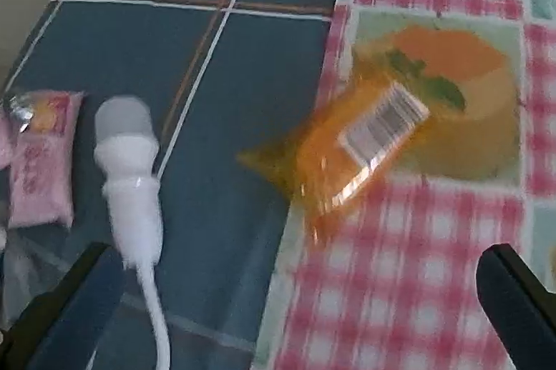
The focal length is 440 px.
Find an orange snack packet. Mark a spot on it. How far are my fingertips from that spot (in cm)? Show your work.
Where the fingertips would meet: pixel (296, 238), depth ≈ 13.1 cm
Orange snack packet: pixel (325, 163), depth ≈ 21.2 cm
Ahead = object depth − fingertip depth = 21.2 − 13.1 = 8.1 cm
Right of the fingertips ≈ 1.4 cm
Down from the fingertips ≈ -1.5 cm
Distance = √(ahead² + right² + down²) = √(8.1² + 1.4² + (-1.5)²) = 8.4 cm
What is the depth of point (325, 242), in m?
0.233
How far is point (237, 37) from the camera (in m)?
0.312
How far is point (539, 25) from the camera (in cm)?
26.2
